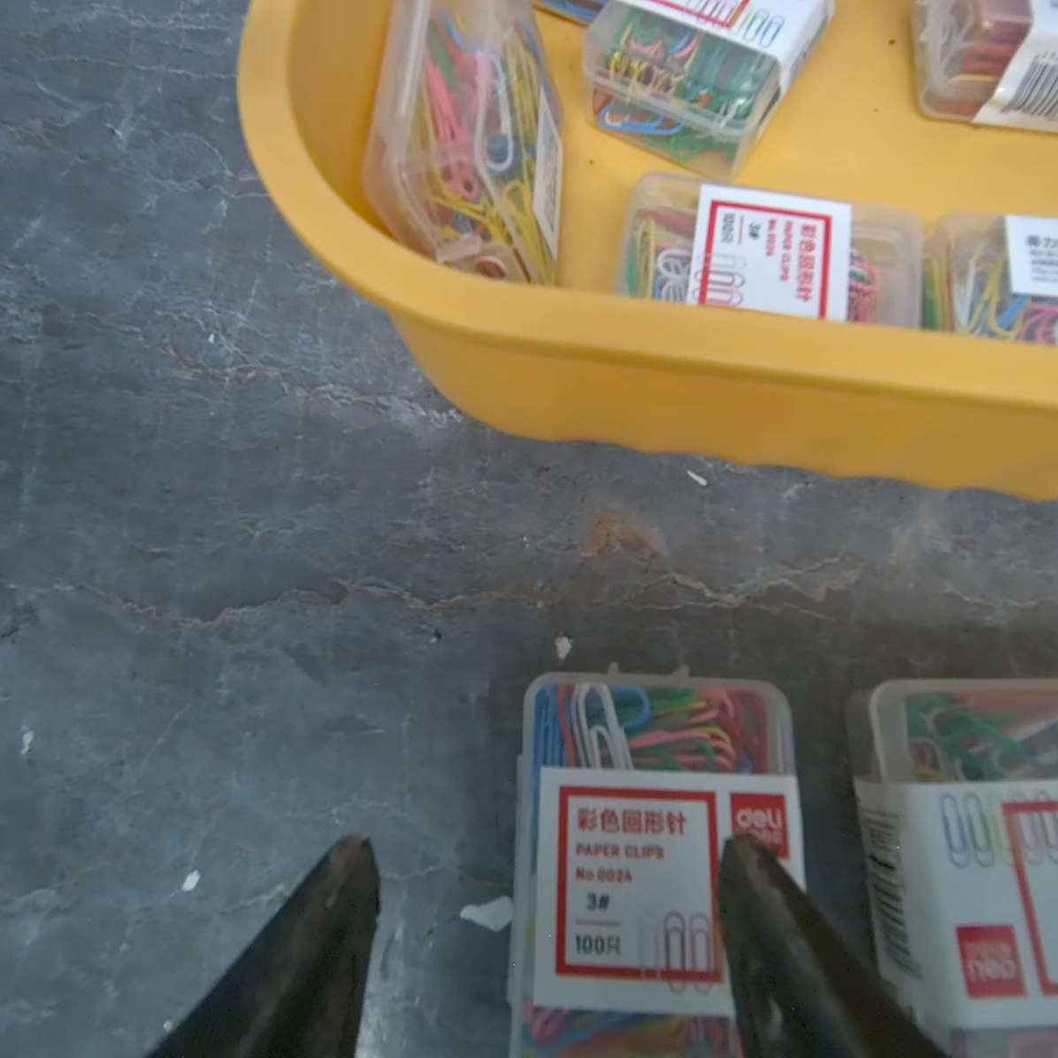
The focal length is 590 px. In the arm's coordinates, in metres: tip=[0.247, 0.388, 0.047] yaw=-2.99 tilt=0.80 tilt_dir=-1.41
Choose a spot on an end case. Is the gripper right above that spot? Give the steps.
End case: pixel (634, 806)
Spot straight below the gripper: (552, 854)
Error right in the image ≈ 0.015 m
Error up in the image ≈ 0.007 m
Image right, in the arm's axes = (cos(yaw), sin(yaw)) = (cos(-2.99), sin(-2.99)) = (-0.989, -0.151)
Image up, in the arm's axes = (-sin(yaw), cos(yaw)) = (0.151, -0.989)
Move = error right × image right + error up × image up = 0.015 × (-0.989, -0.151) + 0.007 × (0.151, -0.989) = (-0.014, -0.009) m
Target = tip + move = (0.247, 0.388) + (-0.014, -0.009) = (0.233, 0.379) m
Distance to move = √((-0.014)² + (-0.009)²) = 0.017 m
Lined up (within 0.02 m)? 0.017 < 0.02, so yes
